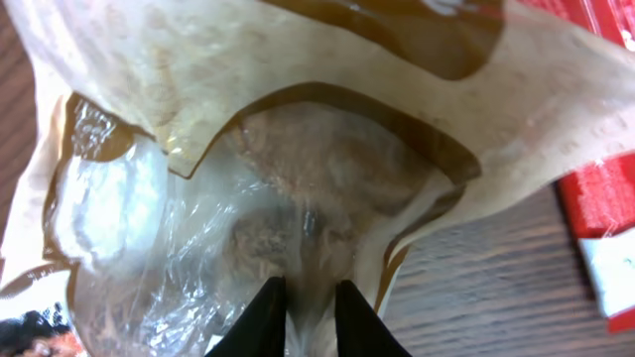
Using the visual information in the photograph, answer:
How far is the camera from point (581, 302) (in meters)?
0.104

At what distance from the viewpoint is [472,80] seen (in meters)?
0.092

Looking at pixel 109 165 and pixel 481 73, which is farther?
pixel 109 165

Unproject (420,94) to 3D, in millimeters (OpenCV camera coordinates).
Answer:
(32, -25, 96)

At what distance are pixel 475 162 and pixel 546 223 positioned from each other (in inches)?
1.21

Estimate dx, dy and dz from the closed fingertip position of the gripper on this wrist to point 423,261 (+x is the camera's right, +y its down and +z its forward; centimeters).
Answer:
(3.8, -0.6, 1.6)

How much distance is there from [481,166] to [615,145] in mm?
35

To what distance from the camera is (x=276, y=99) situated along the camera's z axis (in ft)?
0.351

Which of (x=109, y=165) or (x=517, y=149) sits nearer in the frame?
(x=517, y=149)

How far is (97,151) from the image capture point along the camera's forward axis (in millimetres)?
124

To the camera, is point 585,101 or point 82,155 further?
point 82,155

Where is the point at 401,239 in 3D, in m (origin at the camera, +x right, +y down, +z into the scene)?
(0.028, 0.021, 0.106)

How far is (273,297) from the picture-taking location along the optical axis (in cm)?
7.8

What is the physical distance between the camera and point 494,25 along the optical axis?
0.089 m

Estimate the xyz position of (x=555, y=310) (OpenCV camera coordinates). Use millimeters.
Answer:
(80, 45, 106)

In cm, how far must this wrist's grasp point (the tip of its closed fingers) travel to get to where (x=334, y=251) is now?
1.6

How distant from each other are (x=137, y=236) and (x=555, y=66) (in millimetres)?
147

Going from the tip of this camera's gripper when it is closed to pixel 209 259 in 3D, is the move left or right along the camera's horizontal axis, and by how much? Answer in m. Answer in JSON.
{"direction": "left", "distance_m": 0.038}

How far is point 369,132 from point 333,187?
0.021 meters

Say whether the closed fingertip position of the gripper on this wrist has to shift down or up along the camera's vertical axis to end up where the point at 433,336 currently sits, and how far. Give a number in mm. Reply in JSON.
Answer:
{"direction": "down", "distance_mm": 24}

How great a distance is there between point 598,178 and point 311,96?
89 mm

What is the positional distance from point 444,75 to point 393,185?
3.6cm

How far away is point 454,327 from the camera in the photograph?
4.51 inches

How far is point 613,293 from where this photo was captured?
0.098 m

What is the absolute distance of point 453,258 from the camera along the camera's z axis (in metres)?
0.108
